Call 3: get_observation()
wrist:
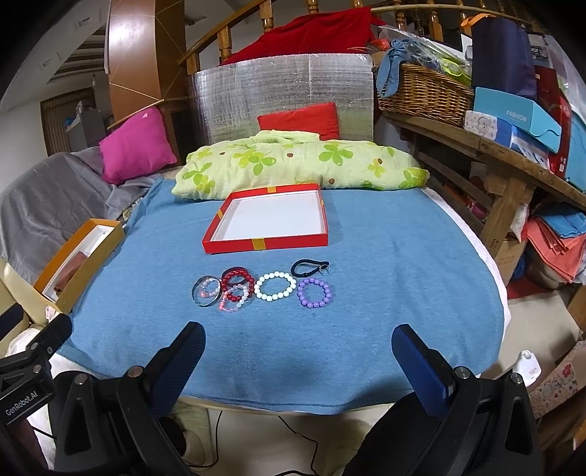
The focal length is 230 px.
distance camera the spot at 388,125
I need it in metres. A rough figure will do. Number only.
1.04
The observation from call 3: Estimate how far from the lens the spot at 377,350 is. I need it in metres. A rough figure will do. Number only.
0.28
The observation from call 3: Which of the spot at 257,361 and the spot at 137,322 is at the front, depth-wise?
spot at 257,361
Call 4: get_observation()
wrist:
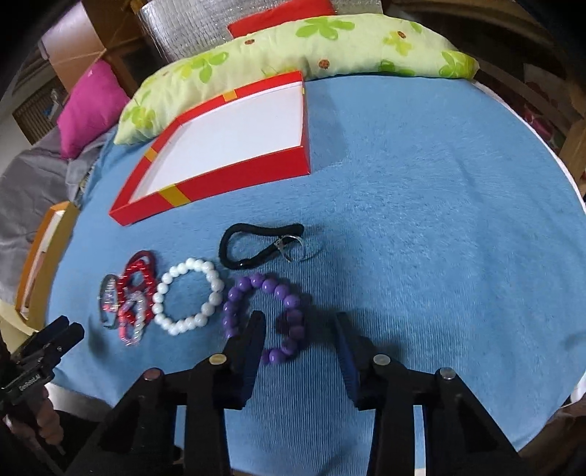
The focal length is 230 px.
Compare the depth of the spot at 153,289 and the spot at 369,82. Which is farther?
spot at 369,82
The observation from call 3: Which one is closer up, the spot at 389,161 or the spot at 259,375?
spot at 259,375
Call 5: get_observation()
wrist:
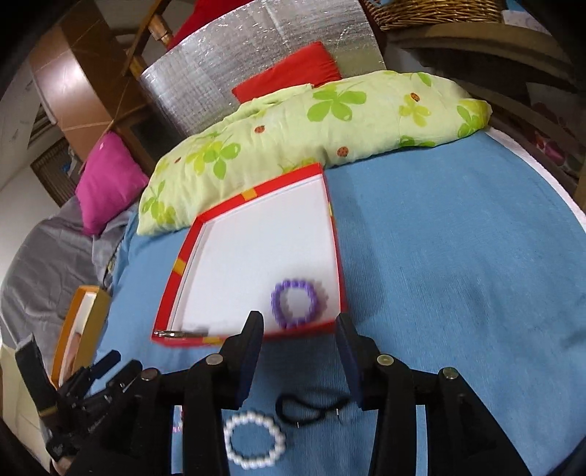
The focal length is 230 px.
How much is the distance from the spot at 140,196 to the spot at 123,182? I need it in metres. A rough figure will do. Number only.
0.10
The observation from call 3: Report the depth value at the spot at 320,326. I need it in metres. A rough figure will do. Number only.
0.32
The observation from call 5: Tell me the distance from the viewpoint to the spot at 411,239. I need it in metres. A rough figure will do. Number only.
0.22
